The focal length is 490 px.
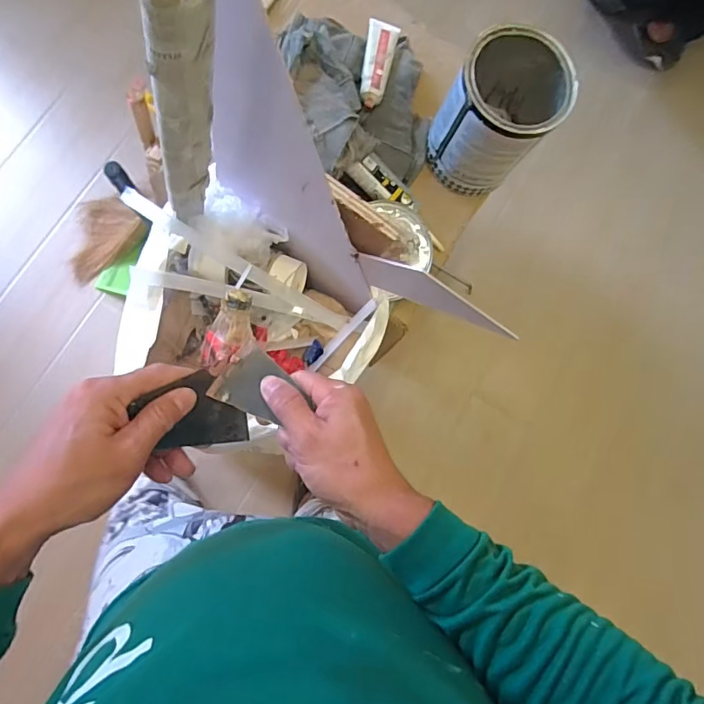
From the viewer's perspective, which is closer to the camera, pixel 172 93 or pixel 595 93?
pixel 172 93

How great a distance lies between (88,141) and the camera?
4.136 ft

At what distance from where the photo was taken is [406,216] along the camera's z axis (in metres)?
0.770

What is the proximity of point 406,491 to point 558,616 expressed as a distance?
0.396ft

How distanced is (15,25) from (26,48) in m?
0.054

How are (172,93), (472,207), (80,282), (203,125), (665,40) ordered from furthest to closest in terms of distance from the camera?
(665,40), (80,282), (472,207), (203,125), (172,93)

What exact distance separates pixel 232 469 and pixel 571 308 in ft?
3.507

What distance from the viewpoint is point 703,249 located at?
5.465 feet

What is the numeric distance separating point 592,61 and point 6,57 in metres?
1.671

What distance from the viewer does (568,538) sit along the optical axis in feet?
5.294

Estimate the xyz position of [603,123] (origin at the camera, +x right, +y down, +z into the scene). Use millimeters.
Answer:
(777, -707, 1526)

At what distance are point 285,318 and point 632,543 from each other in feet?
4.676

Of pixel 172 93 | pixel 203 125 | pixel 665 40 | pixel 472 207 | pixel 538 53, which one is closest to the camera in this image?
pixel 172 93

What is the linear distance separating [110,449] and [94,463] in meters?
0.012

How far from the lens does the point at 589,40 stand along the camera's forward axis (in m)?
1.474

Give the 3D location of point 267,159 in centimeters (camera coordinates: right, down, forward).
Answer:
(-9.3, -21.3, 54.4)

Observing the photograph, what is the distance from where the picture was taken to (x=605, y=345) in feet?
4.708

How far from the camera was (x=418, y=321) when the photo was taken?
130.7cm

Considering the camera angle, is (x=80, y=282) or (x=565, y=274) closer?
(x=80, y=282)

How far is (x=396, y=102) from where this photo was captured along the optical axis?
79.5 cm

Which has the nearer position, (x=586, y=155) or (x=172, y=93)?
(x=172, y=93)

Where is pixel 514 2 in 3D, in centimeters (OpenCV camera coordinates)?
(46.8, -100.8, 142.2)

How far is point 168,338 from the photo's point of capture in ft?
2.145
